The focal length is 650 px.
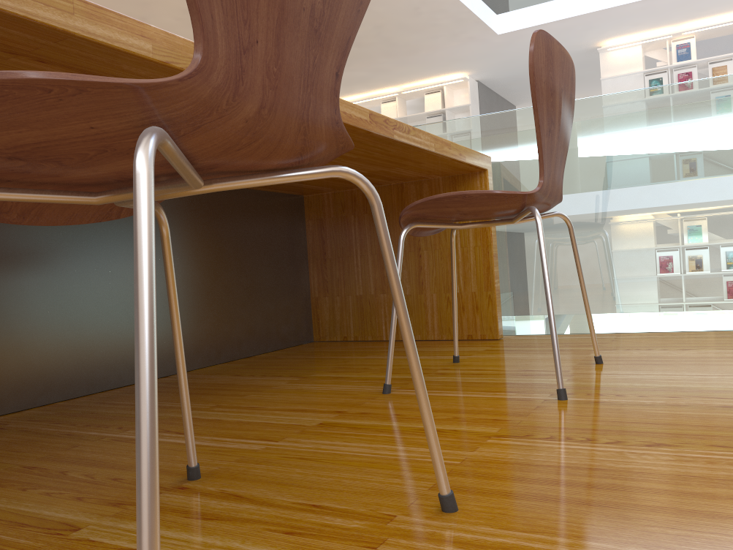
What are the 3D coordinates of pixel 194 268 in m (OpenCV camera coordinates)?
(-0.51, -0.02, 1.94)

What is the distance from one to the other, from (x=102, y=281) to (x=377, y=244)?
3.24 feet

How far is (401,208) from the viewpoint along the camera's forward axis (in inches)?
89.4

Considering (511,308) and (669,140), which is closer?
(669,140)

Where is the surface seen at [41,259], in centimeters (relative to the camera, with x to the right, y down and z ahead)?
(-75, -4, 150)

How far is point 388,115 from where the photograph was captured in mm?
9235

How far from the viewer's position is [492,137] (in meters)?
2.23

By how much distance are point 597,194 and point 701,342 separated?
58 cm

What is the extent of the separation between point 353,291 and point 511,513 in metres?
1.73

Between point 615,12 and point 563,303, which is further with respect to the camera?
point 615,12

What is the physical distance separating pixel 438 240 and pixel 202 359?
0.87 m

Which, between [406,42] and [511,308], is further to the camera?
[406,42]

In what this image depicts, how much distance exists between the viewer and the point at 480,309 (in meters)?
2.15

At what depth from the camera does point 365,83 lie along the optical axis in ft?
28.5

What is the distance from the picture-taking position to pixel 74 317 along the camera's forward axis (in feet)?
5.14

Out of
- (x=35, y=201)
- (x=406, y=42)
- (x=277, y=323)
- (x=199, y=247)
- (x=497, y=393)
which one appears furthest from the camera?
(x=406, y=42)

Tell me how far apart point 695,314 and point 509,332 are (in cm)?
57

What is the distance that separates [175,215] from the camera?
1.88m

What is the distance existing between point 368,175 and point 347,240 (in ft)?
1.27

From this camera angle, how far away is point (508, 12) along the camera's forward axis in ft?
23.3

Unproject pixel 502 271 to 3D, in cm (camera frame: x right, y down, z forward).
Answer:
(47, -1, 223)

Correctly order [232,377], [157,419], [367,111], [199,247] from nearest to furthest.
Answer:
[157,419], [367,111], [232,377], [199,247]

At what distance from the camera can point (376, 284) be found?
2.33 meters
